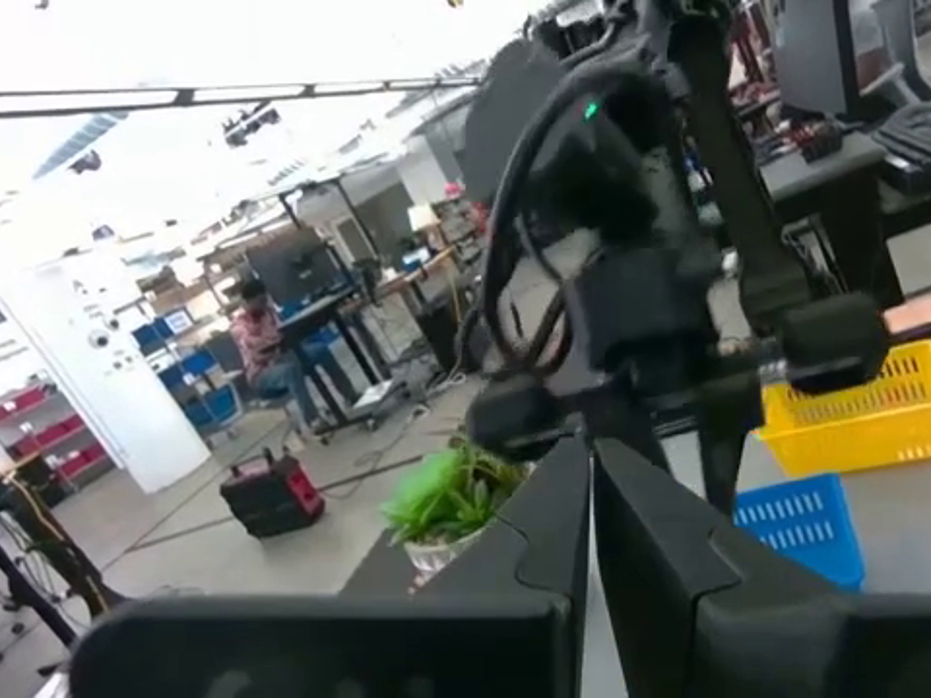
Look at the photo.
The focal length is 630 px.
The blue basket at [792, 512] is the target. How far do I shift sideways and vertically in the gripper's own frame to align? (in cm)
18.8 cm to the right; 22.2 cm down.
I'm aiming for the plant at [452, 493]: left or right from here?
Left.
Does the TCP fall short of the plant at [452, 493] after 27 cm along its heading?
Yes.
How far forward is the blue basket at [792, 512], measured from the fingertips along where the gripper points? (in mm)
~314 mm.
